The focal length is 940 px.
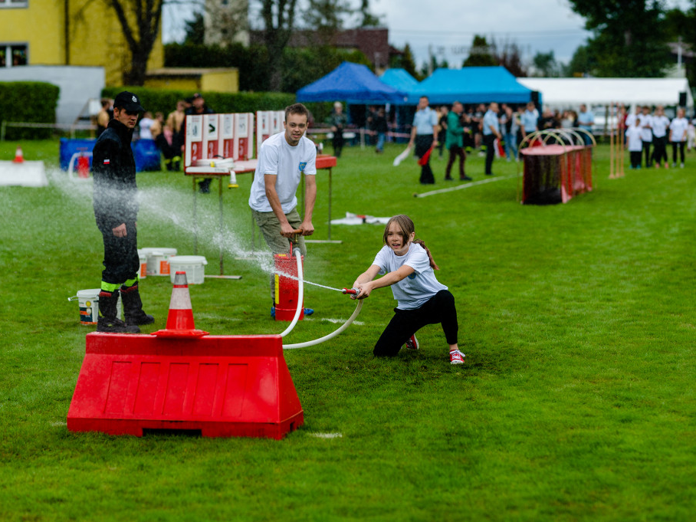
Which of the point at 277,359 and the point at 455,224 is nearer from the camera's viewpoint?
the point at 277,359

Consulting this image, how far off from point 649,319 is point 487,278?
2436mm

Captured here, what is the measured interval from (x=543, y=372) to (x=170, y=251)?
5329mm

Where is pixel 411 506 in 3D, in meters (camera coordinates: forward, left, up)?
(4.23, -0.29, -1.11)

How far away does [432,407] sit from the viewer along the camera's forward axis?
5744 mm

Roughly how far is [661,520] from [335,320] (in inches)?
183

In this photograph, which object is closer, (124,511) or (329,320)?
(124,511)

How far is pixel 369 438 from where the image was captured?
5162 millimetres

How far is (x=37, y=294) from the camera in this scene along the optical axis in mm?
9454

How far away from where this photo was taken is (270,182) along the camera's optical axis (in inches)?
311

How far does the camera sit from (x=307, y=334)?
7.79 m

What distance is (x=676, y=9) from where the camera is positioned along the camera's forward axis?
7351 cm

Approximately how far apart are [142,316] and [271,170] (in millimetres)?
1693

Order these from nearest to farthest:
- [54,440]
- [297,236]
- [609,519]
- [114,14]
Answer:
[609,519] < [54,440] < [297,236] < [114,14]

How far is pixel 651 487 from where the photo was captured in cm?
443

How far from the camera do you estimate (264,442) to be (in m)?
5.09

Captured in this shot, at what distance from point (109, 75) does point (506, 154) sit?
19.1m

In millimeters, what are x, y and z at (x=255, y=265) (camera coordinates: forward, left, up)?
(11489, 1135, -56)

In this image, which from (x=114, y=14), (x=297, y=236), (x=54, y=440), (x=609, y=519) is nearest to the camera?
(x=609, y=519)

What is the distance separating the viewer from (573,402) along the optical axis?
19.1 ft

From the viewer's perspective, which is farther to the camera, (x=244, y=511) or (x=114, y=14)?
(x=114, y=14)

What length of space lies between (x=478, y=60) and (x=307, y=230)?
73.5 m

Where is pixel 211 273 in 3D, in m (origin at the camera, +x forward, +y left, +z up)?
(10.94, 1.59, -0.14)
